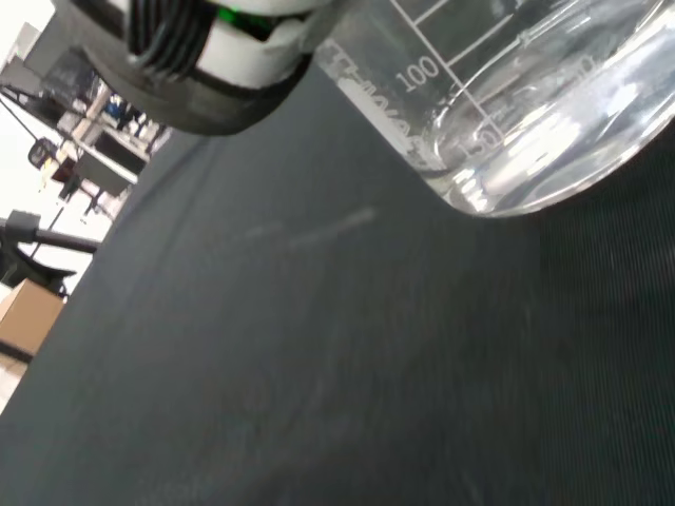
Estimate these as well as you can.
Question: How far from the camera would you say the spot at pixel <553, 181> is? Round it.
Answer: approximately 0.14 m

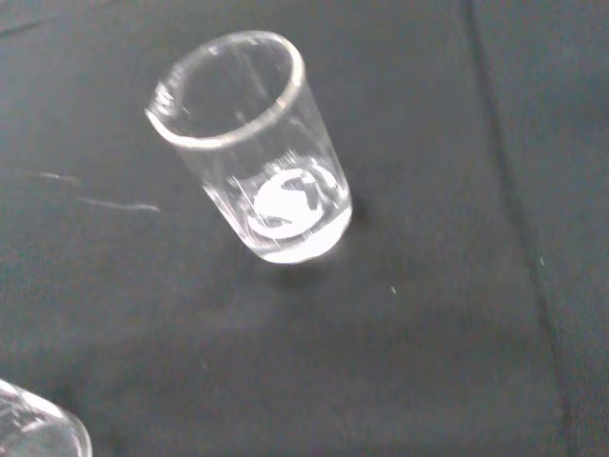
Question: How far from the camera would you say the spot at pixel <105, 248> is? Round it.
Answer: approximately 0.35 m

